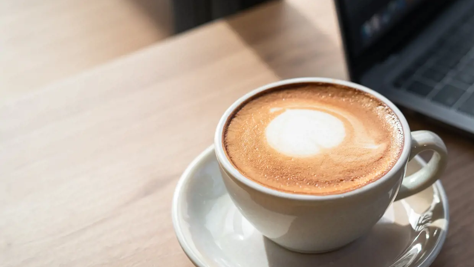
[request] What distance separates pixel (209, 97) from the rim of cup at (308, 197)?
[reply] 197 millimeters
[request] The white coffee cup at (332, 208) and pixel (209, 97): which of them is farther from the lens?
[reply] Pixel (209, 97)
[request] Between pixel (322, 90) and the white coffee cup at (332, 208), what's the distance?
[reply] 92 millimeters
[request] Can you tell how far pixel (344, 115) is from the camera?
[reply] 449 millimeters
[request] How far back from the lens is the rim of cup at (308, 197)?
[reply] 391 millimeters
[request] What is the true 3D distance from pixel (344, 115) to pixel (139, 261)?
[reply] 134 millimeters
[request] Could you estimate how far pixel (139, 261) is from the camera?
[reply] 449 millimeters
